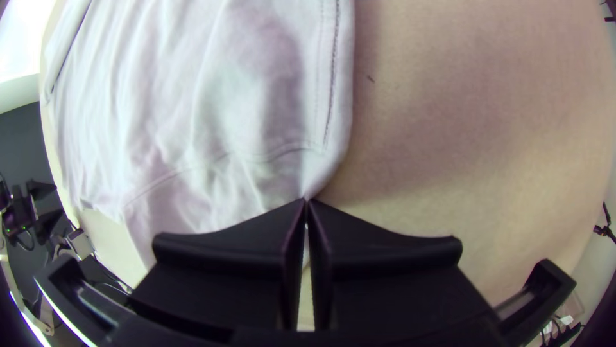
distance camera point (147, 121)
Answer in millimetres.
About 124 millimetres from the camera.
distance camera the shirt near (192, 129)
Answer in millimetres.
About 113 millimetres from the camera.
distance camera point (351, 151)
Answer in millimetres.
About 102 millimetres from the camera.
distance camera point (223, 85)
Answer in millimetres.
About 101 millimetres from the camera.
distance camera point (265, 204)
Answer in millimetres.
About 112 millimetres from the camera.
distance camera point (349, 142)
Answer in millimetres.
About 101 millimetres from the camera.
